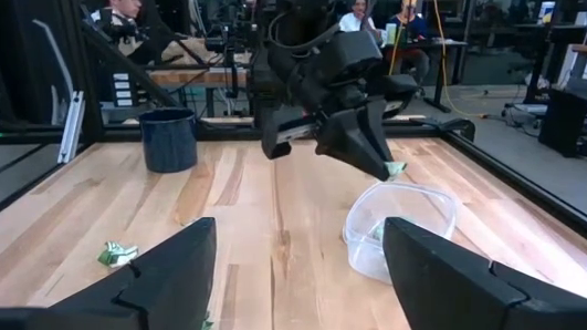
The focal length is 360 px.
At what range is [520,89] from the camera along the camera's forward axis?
4504 mm

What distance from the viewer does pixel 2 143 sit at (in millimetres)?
720

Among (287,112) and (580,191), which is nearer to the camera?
(287,112)

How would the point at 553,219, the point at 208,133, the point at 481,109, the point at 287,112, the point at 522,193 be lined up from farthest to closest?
the point at 481,109, the point at 208,133, the point at 522,193, the point at 553,219, the point at 287,112

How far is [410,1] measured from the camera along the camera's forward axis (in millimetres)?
3460

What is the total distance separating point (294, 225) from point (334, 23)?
232 millimetres

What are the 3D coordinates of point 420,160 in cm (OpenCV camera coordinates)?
(22.6, -0.8, 65.5)

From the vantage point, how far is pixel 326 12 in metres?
0.35

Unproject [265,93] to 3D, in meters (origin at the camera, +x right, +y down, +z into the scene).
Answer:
(-0.056, -0.141, 0.721)

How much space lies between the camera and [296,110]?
0.34 m

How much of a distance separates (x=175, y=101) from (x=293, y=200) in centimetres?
37.0

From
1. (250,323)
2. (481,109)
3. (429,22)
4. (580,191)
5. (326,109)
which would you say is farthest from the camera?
(481,109)

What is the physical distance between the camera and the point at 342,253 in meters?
0.40

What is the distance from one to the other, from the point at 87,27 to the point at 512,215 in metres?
0.76

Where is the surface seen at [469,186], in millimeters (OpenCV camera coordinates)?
(265, 33, 556)

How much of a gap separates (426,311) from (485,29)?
4623 millimetres

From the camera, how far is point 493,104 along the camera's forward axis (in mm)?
4185

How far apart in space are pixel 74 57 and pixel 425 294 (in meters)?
0.76

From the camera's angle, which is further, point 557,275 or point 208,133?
point 208,133

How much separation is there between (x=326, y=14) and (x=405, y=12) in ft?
11.48

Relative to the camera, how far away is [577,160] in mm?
2902

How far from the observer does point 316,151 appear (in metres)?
0.39
